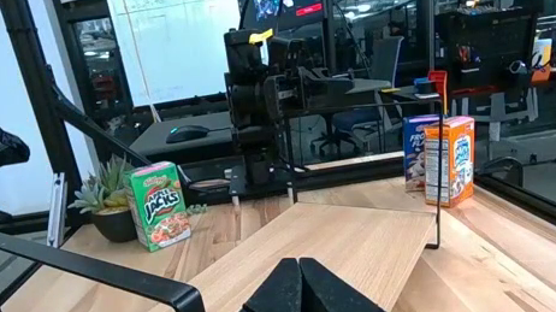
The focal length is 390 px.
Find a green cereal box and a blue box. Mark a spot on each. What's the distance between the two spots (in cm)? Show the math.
Green cereal box: pixel (157, 204), depth ~ 59.3 cm
Blue box: pixel (414, 123), depth ~ 64.0 cm
Difference across the image ~ 43.1 cm
Depth difference = 64.0 - 59.3 = 4.7 cm
Distance = sqrt(difference across the image**2 + depth difference**2) = sqrt(43.1**2 + 4.7**2) = 43.4 cm
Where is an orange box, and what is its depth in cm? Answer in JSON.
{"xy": [459, 125], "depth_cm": 56.1}
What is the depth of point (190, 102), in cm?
333.5
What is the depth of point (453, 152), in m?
0.570
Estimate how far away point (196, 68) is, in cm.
328.1
